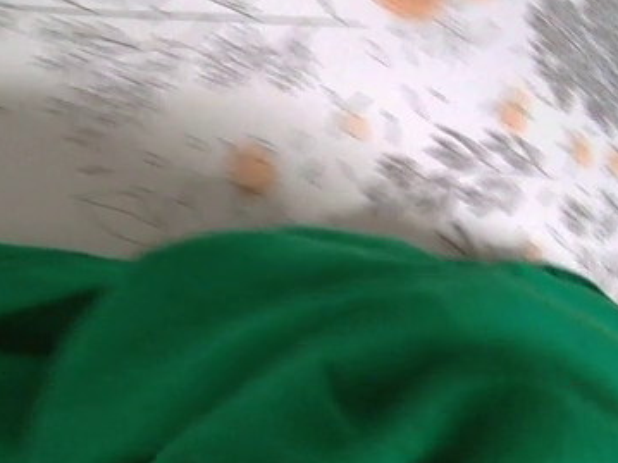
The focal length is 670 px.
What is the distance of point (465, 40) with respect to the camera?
29.5cm

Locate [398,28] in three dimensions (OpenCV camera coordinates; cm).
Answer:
(3.4, -7.8, 27.2)

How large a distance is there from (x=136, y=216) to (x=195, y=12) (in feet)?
0.236

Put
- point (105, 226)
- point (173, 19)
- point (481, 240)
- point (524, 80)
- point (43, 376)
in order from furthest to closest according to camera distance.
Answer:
point (524, 80)
point (481, 240)
point (173, 19)
point (105, 226)
point (43, 376)

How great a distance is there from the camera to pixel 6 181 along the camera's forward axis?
0.171m

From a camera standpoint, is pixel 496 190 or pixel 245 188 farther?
pixel 496 190

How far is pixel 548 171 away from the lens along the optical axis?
1.012 ft

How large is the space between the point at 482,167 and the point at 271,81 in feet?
0.333

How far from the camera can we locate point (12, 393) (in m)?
0.149

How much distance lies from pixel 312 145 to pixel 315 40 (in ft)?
0.131

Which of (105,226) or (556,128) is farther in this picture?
(556,128)

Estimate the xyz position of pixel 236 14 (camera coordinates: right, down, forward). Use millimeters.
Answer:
(-24, -71, 228)

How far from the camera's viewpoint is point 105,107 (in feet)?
0.633

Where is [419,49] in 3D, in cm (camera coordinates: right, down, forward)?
(4.2, -7.1, 27.7)

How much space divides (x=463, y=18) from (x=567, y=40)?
71 mm

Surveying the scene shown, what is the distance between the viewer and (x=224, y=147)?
0.700ft

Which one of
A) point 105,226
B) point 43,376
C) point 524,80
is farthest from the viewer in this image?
point 524,80

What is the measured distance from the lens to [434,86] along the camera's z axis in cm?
27.7

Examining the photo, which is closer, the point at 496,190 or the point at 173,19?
the point at 173,19

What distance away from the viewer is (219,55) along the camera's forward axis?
0.723ft

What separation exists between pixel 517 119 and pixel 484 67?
27mm

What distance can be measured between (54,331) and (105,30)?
0.093 metres

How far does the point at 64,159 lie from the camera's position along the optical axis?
182 mm
